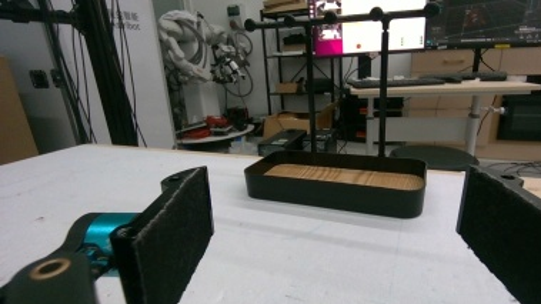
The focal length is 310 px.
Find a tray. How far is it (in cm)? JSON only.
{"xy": [356, 186], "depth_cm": 30.1}
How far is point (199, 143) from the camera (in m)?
2.877
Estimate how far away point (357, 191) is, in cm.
30.3
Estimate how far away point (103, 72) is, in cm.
124.5
